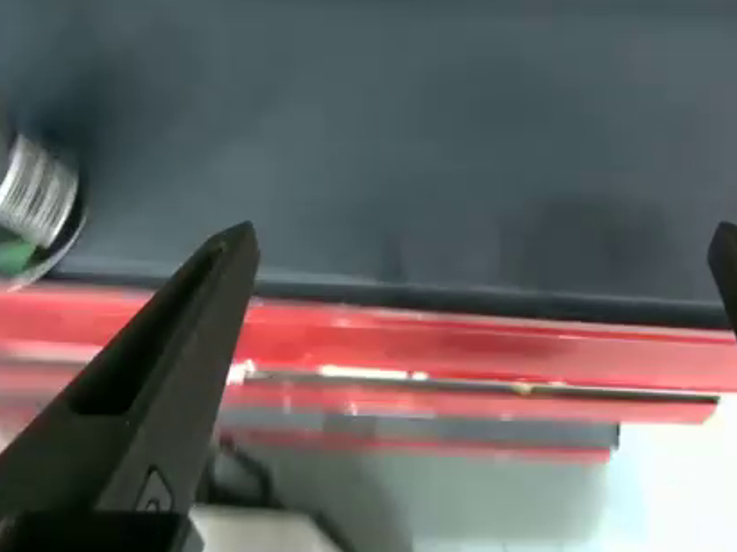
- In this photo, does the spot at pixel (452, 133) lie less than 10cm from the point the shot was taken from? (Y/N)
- N
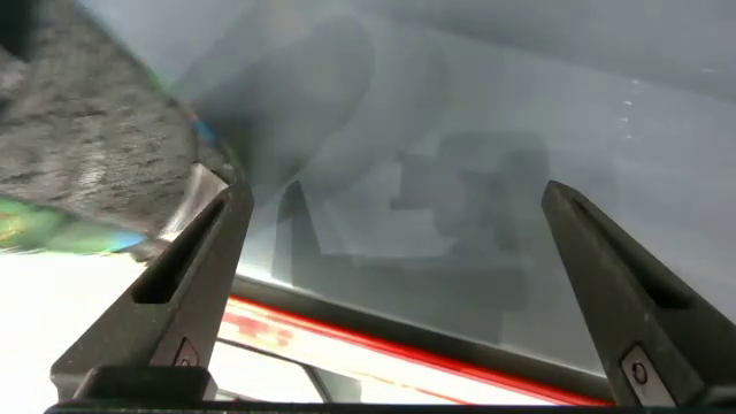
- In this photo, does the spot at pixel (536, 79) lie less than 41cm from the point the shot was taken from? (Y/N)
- Y
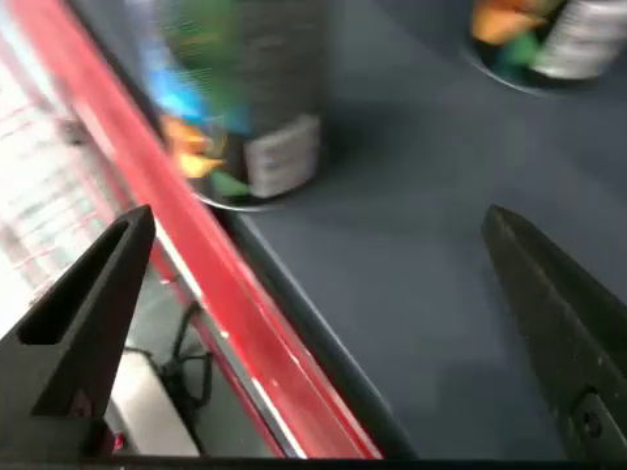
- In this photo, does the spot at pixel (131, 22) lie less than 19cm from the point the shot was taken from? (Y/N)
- N
